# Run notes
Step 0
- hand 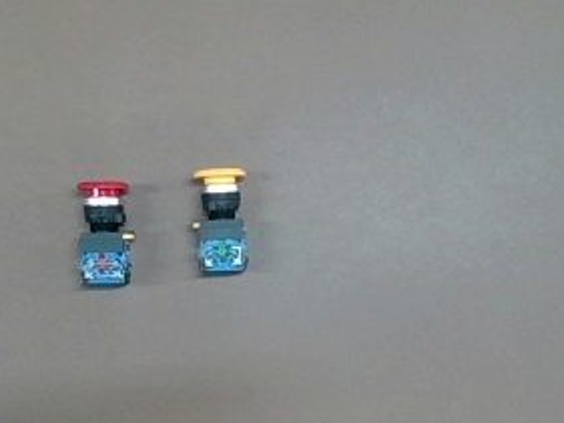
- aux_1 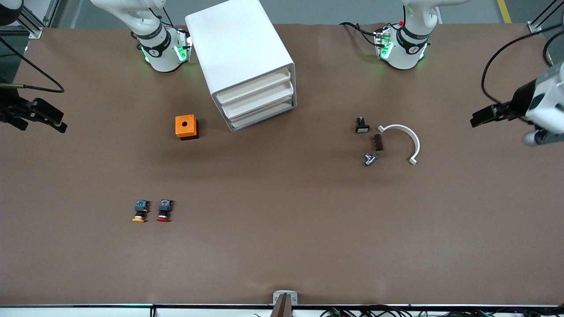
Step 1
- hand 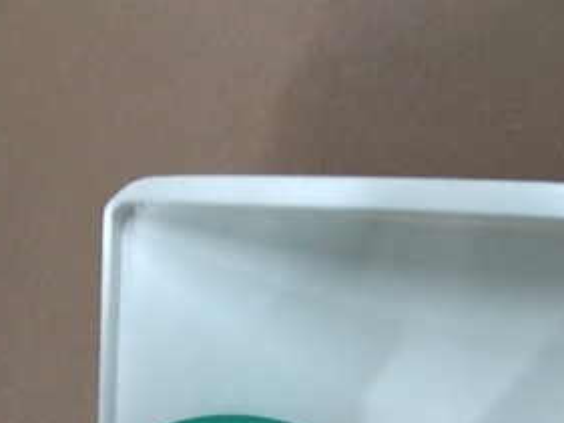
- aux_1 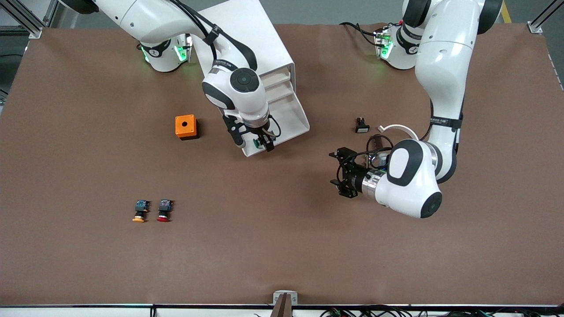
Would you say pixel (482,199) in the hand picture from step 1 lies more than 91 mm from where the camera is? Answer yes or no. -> Yes
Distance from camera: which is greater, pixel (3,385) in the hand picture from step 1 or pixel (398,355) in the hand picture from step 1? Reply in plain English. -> Pixel (3,385) in the hand picture from step 1.
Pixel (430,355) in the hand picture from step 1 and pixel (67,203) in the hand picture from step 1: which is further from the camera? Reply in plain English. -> My answer is pixel (67,203) in the hand picture from step 1.
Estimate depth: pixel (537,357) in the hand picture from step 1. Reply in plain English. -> Pixel (537,357) in the hand picture from step 1 sits about 153 mm away.
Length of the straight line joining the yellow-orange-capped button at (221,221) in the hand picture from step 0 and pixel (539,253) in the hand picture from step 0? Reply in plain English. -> Estimated: 248 mm.
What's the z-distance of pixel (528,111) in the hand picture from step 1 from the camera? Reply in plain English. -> That's 245 mm.
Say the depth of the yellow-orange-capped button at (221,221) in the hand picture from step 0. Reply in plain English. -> 582 mm or so.
